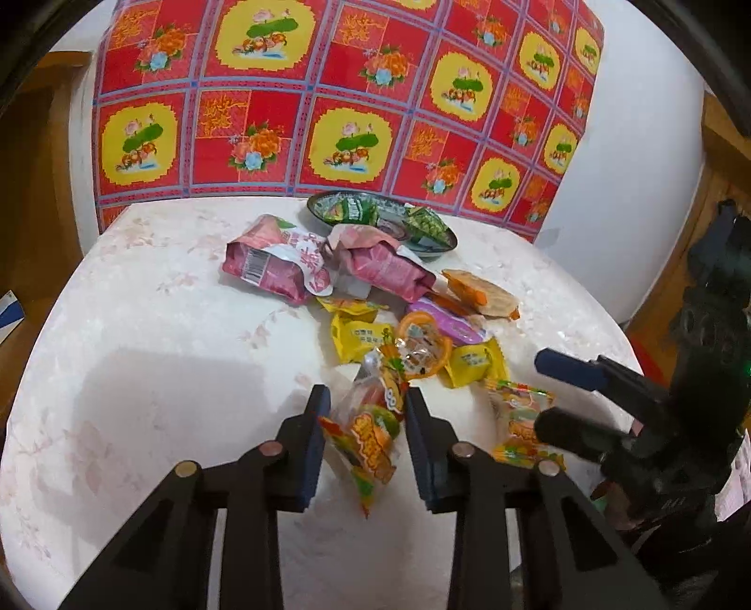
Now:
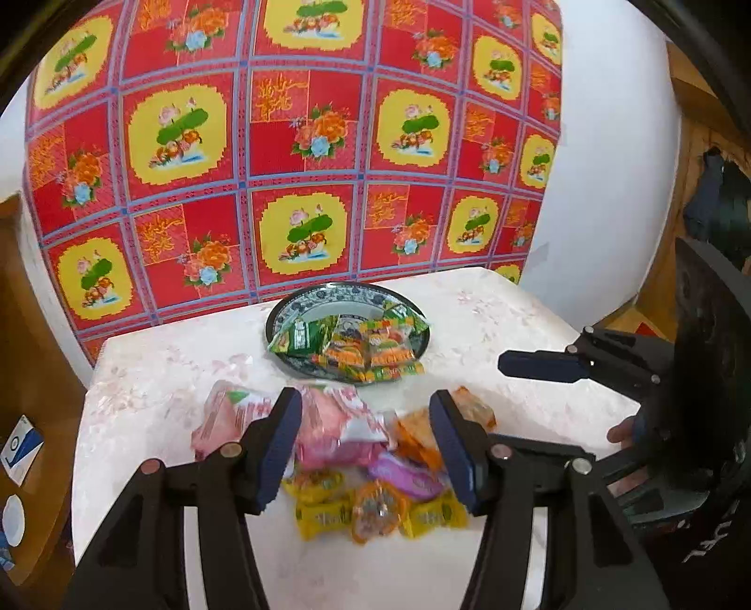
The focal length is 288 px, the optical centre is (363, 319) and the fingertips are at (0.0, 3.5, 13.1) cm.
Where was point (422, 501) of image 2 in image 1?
[464, 346]
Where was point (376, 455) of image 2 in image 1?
[417, 296]
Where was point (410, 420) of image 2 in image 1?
[458, 273]
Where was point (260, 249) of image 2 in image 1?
[309, 148]
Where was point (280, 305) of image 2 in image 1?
[320, 194]
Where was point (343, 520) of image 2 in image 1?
[386, 342]
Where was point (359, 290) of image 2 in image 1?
[391, 205]
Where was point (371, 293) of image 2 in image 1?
[403, 209]
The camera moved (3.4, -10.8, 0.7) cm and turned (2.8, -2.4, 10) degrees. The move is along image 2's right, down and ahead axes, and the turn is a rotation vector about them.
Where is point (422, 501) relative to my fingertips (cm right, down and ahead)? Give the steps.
Match in image 1: (464, 346)
Lens distortion: too large to triangulate
Depth by eye ≈ 16.1 cm
Right of the camera ≈ 3.9 cm
Down from the camera ≈ 12.2 cm
From the fingertips = (right, down, depth) − fingertips = (3.9, 12.2, 16.1) − (0.0, 3.5, 13.1) = (3.9, 8.7, 3.0) cm
Between the fingers? no
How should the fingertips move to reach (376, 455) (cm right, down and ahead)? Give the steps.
Match in image 1: (417, 296)
Lens distortion: too large to triangulate
Depth by eye ≈ 18.1 cm
Right of the camera ≈ 0.8 cm
Down from the camera ≈ 9.3 cm
From the fingertips = (right, down, depth) − fingertips = (0.8, 9.3, 18.1) − (0.0, 3.5, 13.1) = (0.8, 5.8, 5.0) cm
Between the fingers? no
